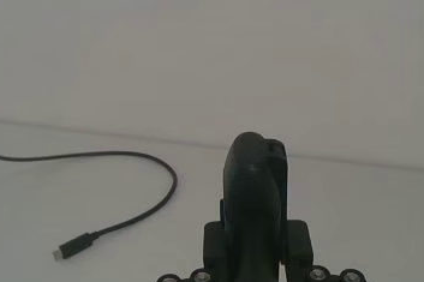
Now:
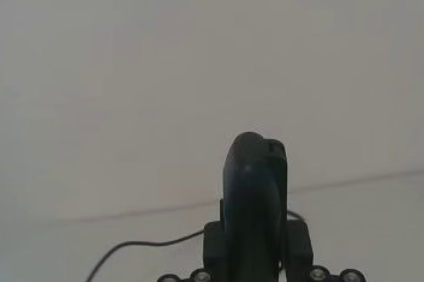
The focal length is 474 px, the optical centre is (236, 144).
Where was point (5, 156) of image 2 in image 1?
out of view
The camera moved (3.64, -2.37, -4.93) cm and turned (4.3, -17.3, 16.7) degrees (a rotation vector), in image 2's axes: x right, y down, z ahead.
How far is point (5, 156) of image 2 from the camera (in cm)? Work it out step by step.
Same point in image 1: out of view, so can't triangulate
Estimated depth ≈ 88.9 cm
